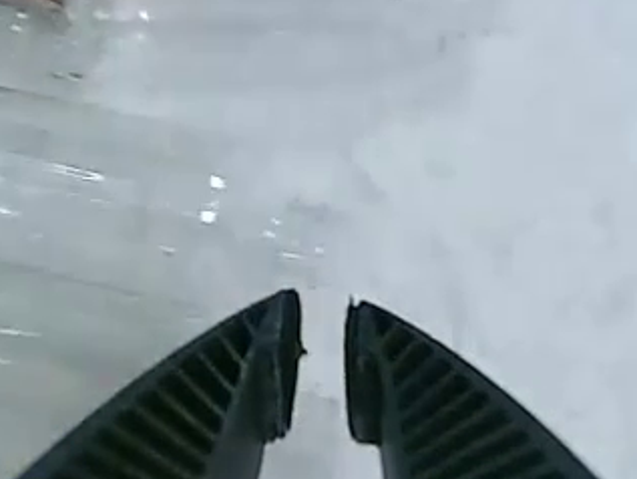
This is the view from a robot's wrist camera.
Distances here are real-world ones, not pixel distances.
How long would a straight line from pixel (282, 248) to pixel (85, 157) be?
A string stretched from pixel (282, 248) to pixel (85, 157) would measure 0.063 m.

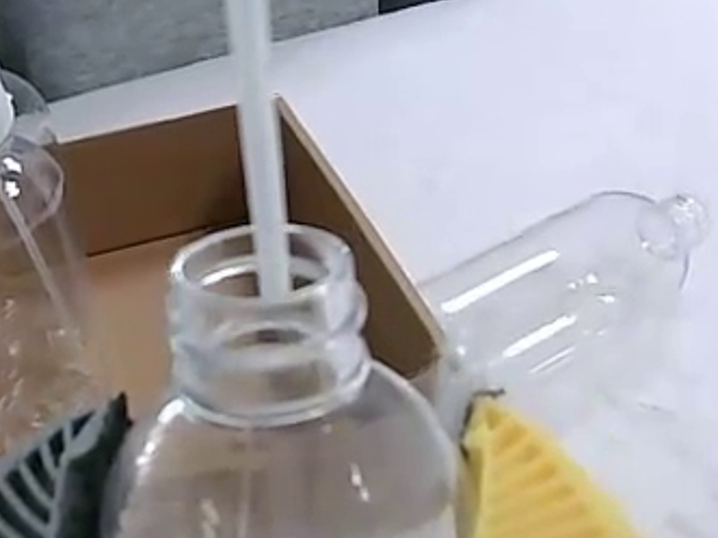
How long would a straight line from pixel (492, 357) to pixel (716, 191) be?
A string stretched from pixel (492, 357) to pixel (716, 191) would measure 0.124 m.

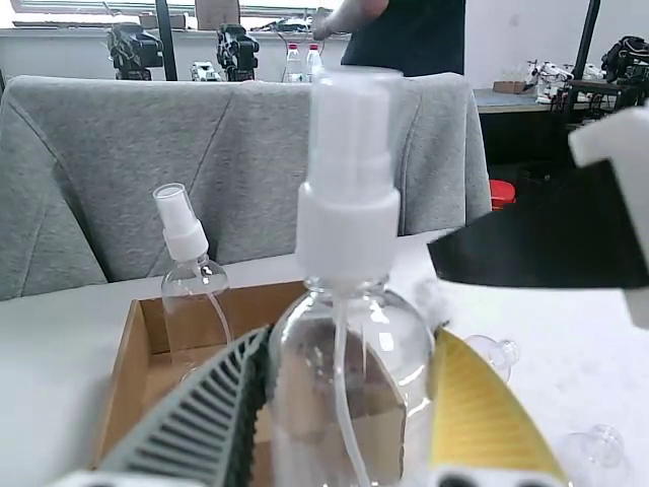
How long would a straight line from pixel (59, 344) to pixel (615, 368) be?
A string stretched from pixel (59, 344) to pixel (615, 368) would measure 0.454 m.

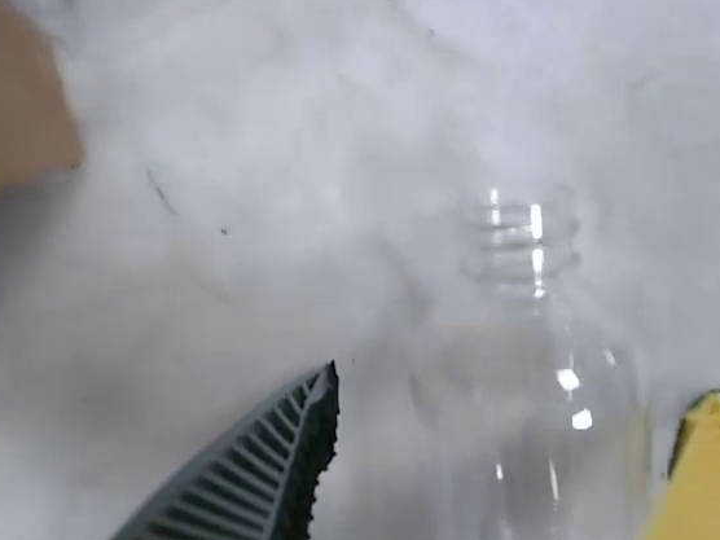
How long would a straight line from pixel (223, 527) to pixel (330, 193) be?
A string stretched from pixel (223, 527) to pixel (330, 193) would measure 0.067 m.

